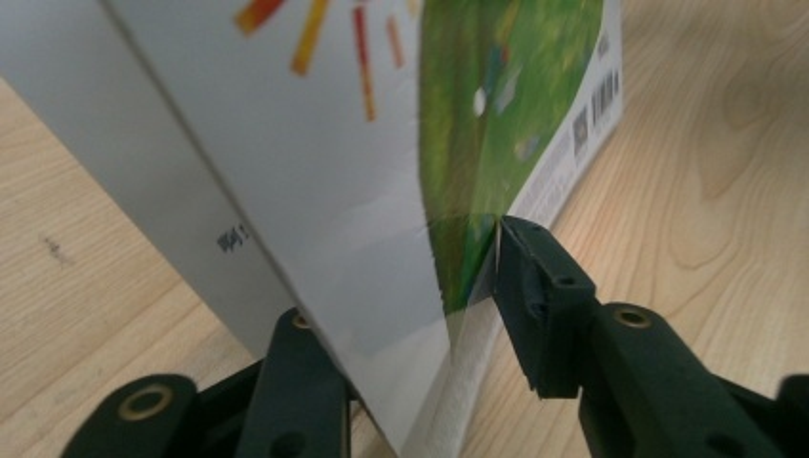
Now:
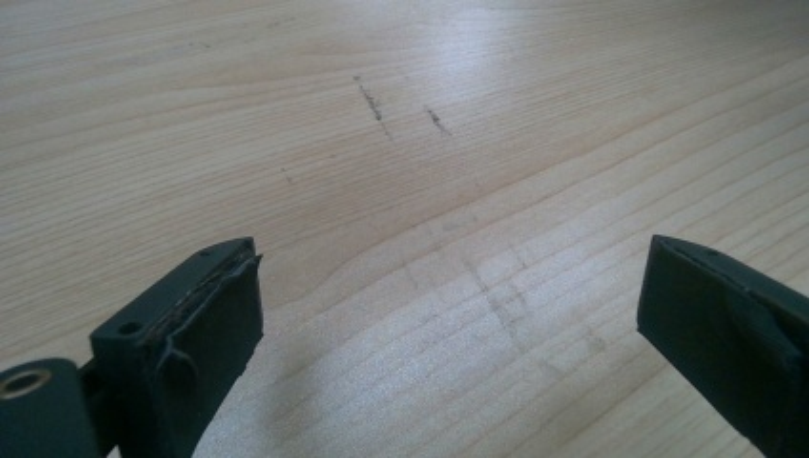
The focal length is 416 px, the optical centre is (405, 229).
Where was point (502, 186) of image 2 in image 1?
[142, 310]
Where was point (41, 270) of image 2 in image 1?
out of view
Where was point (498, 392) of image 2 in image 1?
out of view
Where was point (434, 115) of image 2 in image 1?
[54, 242]
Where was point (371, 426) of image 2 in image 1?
out of view
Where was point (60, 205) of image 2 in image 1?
out of view
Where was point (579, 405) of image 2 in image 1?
out of view
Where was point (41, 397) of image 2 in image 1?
on the gripper
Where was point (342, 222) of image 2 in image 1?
out of view
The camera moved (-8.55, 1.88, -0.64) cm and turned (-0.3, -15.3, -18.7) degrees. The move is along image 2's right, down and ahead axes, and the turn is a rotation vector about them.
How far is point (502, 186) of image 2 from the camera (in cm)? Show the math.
Same point in image 1: (142, 310)
Lens distortion: small
Corrected for the turn = (142, 310) rotated by (0.3, 15.3, 18.7) degrees = (267, 237)
Shift in x = 267 - 502 = -235 px
Pixels from centre = 267 - 405 = -138 px
Depth = (focal length × move right - pixels from centre × move ahead) / shift = (416 × (-8.55) - (-138) × (-0.64)) / (-235) = (-3556.8 - 88.32) / (-235) = -3645.12 / (-235) = 15.5 cm
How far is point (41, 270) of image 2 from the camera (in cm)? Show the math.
Same point in image 1: out of view, so can't triangulate
Depth by eye ≈ 13.0 cm
